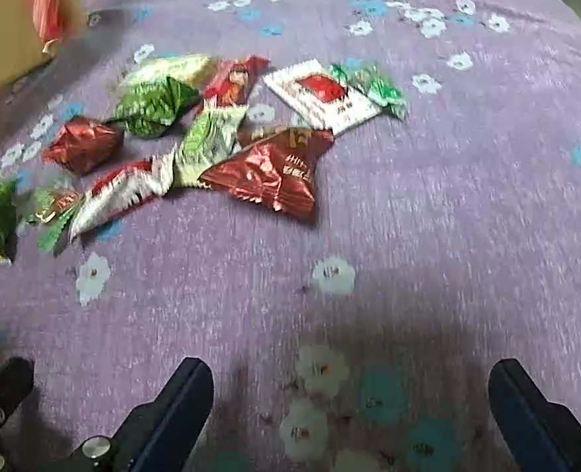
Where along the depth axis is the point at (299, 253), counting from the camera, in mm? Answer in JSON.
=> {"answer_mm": 174}
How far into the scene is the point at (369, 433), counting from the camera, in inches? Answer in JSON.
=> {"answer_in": 4.9}
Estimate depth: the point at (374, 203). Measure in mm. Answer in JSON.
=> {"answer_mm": 182}
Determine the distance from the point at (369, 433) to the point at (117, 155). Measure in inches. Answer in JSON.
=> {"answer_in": 8.4}
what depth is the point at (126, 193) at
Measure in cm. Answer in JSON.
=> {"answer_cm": 19.5}
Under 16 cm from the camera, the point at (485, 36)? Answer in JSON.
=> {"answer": false}
